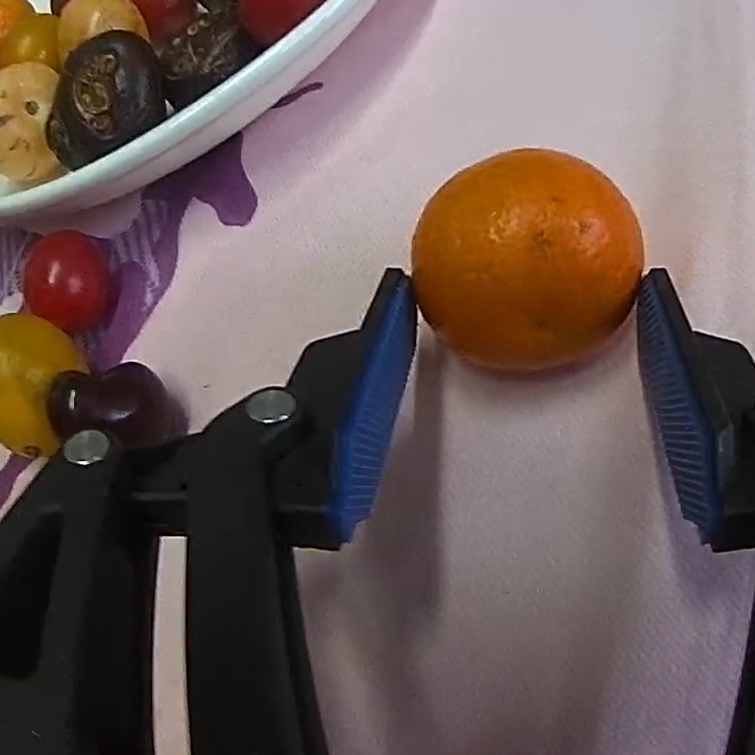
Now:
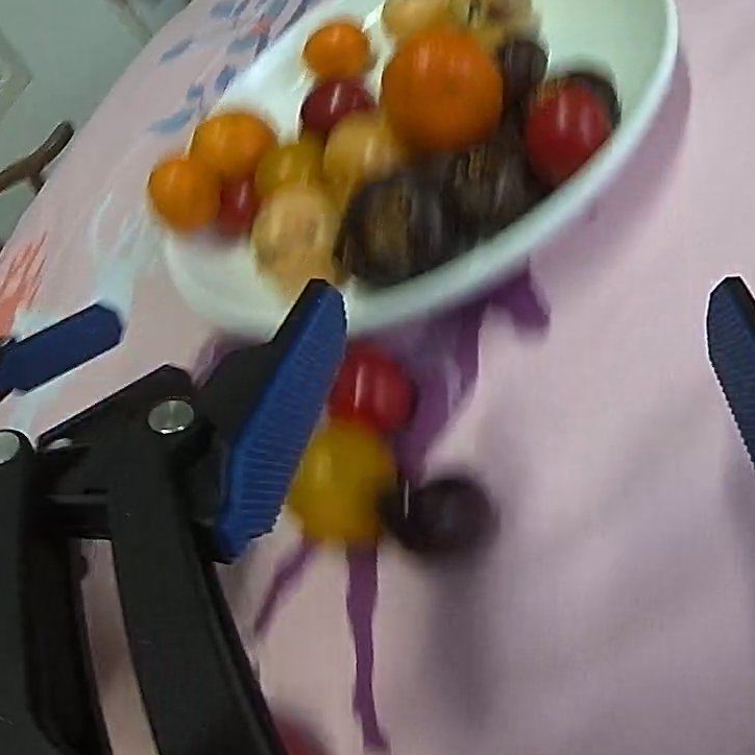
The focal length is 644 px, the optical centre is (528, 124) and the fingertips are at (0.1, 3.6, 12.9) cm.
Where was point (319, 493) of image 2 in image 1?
[1, 390]
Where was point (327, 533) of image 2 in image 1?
[12, 435]
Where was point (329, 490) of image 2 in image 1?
[10, 387]
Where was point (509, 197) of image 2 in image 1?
[221, 61]
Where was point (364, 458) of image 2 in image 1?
[49, 353]
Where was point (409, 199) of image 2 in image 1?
[116, 62]
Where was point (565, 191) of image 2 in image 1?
[274, 52]
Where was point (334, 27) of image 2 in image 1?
out of view
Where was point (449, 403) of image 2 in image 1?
[149, 295]
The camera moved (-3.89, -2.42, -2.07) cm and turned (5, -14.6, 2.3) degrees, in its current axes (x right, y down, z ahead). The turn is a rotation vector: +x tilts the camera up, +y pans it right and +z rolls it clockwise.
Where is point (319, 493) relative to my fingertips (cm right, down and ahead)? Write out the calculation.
In image 1: (1, 390)
Lens distortion: too large to triangulate
Depth ≈ 15.1 cm
Right of the camera ≈ -5.8 cm
Down from the camera ≈ 10.3 cm
Offset = (right, down, depth) - fingertips = (-5.8, 10.3, 15.1) - (0.1, 3.6, 12.9) = (-5.9, 6.7, 2.2) cm
Between the fingers? no
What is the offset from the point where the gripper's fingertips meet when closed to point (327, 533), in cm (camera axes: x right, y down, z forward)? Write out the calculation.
In image 1: (12, 435)
Lens distortion: too large to triangulate
Depth ≈ 15.0 cm
Right of the camera ≈ -5.7 cm
Down from the camera ≈ 11.6 cm
Offset = (right, down, depth) - fingertips = (-5.7, 11.6, 15.0) - (0.1, 3.6, 12.9) = (-5.8, 8.0, 2.1) cm
Between the fingers? no
